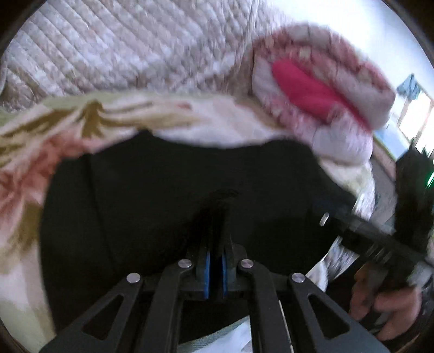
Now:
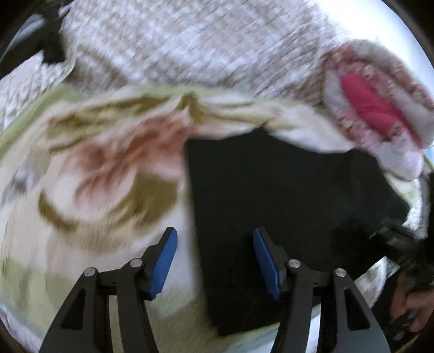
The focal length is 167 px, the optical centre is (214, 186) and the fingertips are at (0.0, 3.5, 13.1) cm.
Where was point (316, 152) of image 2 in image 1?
[219, 148]
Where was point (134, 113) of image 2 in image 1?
[41, 132]
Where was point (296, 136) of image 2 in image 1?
[196, 131]
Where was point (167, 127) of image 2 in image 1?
[58, 144]
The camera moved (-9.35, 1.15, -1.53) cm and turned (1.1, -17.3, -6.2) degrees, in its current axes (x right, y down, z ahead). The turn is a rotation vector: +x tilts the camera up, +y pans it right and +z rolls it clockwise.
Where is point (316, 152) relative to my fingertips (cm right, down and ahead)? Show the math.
Match in image 1: (219, 148)
Lens distortion: too large to triangulate
Depth by eye ≈ 22.0 cm
Right of the camera ≈ 15.9 cm
Down from the camera ≈ -5.3 cm
From the fingertips = (right, down, depth) - fingertips = (15.9, -5.3, 22.0) - (0.0, 3.5, 13.1) = (15.9, -8.8, 8.9) cm
Would the fingertips close on that exact spot? no
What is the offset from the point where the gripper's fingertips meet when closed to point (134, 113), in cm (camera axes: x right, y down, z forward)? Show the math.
Match in image 1: (41, 132)
Lens distortion: too large to triangulate
Depth by eye ≈ 26.4 cm
Right of the camera ≈ -14.8 cm
Down from the camera ≈ -13.7 cm
From the fingertips = (right, down, depth) - fingertips = (-14.8, -13.7, 26.4) - (0.0, 3.5, 13.1) = (-14.8, -17.2, 13.3) cm
Would the fingertips close on that exact spot? no
